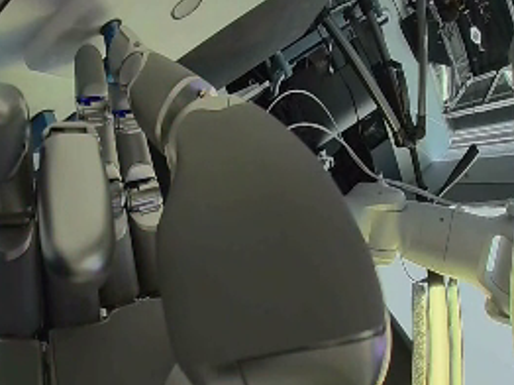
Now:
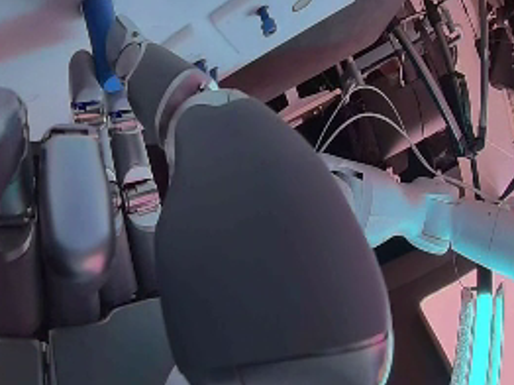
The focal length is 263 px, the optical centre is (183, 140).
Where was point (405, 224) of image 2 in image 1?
hidden
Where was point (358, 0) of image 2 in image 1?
out of view
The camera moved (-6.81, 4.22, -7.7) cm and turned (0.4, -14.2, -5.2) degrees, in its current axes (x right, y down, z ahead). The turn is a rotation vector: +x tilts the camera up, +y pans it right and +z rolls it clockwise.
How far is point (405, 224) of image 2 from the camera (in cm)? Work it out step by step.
Same point in image 1: hidden, so can't triangulate
Depth ≈ 36.9 cm
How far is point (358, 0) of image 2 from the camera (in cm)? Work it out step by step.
Same point in image 1: out of view, so can't triangulate
Depth ≈ 30.8 cm
